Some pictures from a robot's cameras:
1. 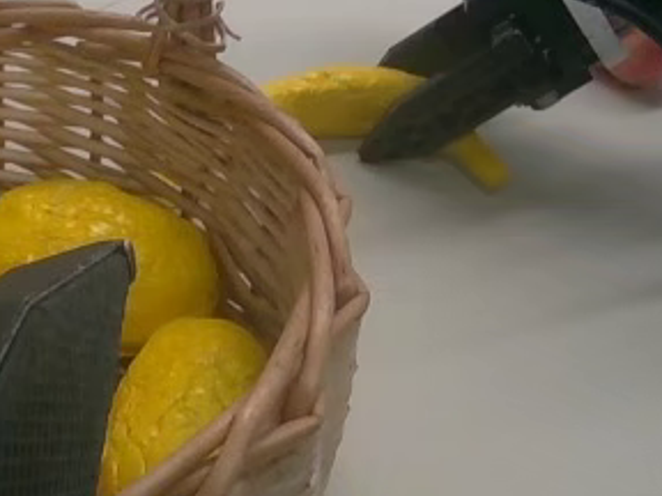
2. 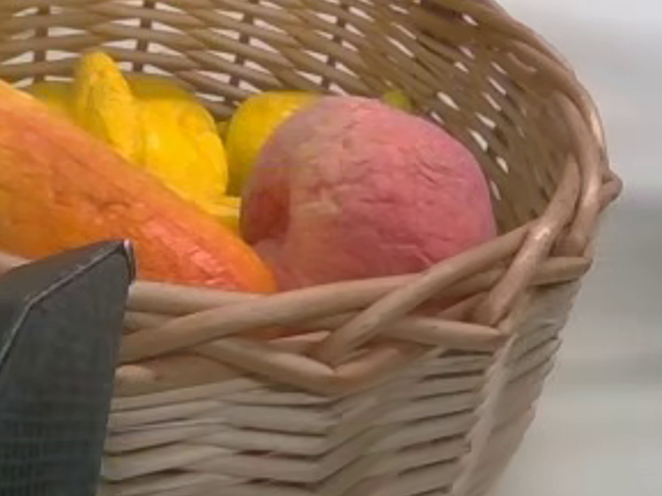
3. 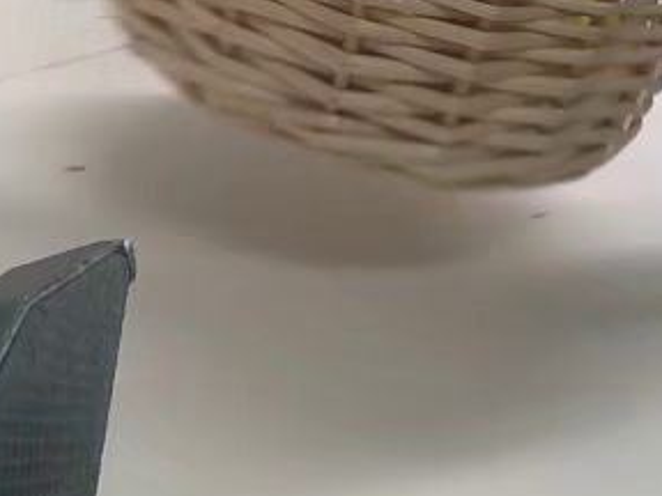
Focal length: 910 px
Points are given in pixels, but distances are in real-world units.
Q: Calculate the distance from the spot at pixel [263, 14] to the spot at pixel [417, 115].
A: Approximately 4.9 cm.
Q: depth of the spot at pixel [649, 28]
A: 25.2 cm.
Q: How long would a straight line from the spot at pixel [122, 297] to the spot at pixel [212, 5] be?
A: They're about 16.1 cm apart.
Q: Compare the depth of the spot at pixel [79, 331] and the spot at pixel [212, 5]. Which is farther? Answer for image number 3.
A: the spot at pixel [212, 5]
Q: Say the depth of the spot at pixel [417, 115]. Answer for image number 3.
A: Approximately 24.5 cm.
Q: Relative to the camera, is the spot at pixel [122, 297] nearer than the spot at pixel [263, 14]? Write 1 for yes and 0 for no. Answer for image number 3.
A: 1
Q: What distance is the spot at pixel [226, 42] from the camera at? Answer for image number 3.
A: Its depth is about 24.5 cm.
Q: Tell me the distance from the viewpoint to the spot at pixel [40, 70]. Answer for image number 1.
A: About 26.4 cm.
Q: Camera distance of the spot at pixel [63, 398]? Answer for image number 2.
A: Around 8.1 cm.
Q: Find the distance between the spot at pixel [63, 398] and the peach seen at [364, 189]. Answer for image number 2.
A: Somewhere around 12.3 cm.
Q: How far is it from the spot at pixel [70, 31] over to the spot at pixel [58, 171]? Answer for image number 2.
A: roughly 12.1 cm
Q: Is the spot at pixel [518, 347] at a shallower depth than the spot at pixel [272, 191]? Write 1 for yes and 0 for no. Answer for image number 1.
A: 0
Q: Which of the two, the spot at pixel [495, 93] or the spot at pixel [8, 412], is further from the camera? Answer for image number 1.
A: The spot at pixel [495, 93] is more distant.
